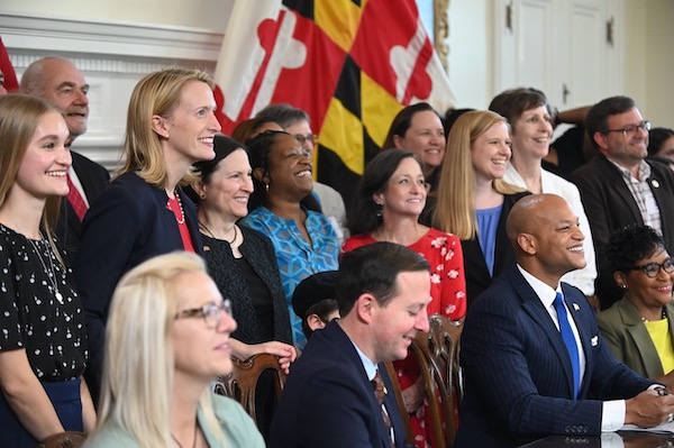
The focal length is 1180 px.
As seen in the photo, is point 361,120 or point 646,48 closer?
point 361,120

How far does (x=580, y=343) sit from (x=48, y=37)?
2.32 meters

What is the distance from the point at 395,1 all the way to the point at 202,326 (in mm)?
3778

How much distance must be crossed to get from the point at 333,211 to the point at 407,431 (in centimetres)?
159

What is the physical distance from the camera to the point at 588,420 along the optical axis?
2.97 m

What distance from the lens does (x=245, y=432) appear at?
85.3 inches

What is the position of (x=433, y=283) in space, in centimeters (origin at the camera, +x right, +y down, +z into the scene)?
(31, 19, 387)

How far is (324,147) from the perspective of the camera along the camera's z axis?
528cm

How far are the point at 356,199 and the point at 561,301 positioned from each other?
3.26 feet

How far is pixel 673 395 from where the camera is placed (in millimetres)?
3012

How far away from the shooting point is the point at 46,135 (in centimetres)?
266

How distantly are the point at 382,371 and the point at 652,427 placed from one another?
698 millimetres

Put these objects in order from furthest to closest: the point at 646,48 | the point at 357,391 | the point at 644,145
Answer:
the point at 646,48 > the point at 644,145 > the point at 357,391

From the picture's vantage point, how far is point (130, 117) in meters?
3.06

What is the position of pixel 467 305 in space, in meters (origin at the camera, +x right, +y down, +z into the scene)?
(0.46, 0.29, 4.12)

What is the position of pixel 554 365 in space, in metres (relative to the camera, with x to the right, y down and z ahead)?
(0.59, 0.39, 3.22)

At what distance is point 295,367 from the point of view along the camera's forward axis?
2596 millimetres

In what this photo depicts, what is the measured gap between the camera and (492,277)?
4.14 metres

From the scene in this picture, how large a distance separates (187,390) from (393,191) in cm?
209

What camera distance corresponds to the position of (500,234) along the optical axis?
13.7ft

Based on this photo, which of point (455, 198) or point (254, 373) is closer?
point (254, 373)

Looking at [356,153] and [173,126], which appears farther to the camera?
[356,153]

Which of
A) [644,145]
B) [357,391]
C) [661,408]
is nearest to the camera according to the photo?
[357,391]
